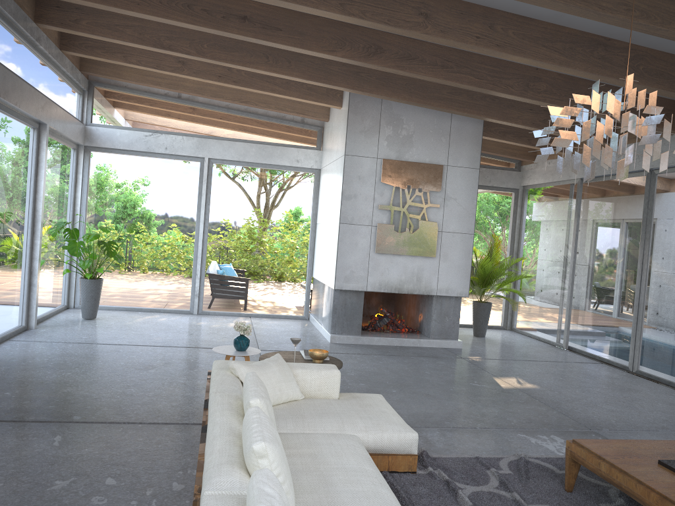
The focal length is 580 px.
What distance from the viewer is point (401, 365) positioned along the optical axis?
718cm

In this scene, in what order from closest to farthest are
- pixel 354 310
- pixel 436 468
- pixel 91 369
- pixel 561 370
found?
pixel 436 468 → pixel 91 369 → pixel 561 370 → pixel 354 310

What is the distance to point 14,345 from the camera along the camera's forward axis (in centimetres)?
665

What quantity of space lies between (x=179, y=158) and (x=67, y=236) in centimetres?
217

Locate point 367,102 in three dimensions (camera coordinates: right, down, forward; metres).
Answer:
(0.42, -2.13, 8.28)

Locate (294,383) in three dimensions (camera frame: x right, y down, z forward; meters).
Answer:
(-0.31, 0.95, 4.27)

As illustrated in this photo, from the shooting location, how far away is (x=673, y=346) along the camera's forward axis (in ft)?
23.8

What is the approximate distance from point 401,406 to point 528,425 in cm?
113

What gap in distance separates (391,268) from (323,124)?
10.8 feet

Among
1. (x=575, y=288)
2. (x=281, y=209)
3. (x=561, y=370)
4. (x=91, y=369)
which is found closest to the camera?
(x=91, y=369)

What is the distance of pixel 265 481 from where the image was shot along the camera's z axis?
6.84ft

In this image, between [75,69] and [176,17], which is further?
[75,69]

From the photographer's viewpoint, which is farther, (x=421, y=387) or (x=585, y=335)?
(x=585, y=335)

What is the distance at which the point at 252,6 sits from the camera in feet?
20.3

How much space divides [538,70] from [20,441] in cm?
631

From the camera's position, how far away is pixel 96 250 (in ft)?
29.6

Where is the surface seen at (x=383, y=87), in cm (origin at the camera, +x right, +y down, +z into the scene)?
(60, -218, 769)

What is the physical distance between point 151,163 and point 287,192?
2.34 m

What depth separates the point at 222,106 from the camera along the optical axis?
1000cm

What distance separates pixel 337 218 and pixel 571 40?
12.8 ft

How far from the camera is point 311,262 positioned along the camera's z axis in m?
10.4

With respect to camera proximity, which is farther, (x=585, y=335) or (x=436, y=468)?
(x=585, y=335)

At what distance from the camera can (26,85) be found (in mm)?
6730
